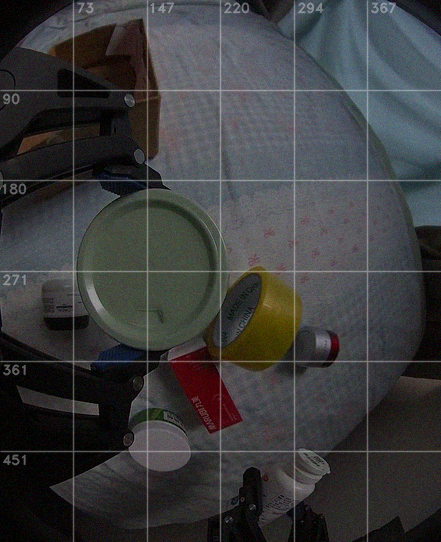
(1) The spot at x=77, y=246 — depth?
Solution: 7.4 inches.
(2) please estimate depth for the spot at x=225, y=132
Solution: 9.6 inches.
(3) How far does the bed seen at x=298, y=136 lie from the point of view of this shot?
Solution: 11.2 inches.
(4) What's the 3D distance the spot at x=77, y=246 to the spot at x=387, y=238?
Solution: 20.3 inches.
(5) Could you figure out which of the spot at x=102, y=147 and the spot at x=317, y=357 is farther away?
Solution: The spot at x=317, y=357.
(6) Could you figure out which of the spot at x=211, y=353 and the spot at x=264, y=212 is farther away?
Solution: The spot at x=264, y=212.
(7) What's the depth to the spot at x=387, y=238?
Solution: 13.3 inches.
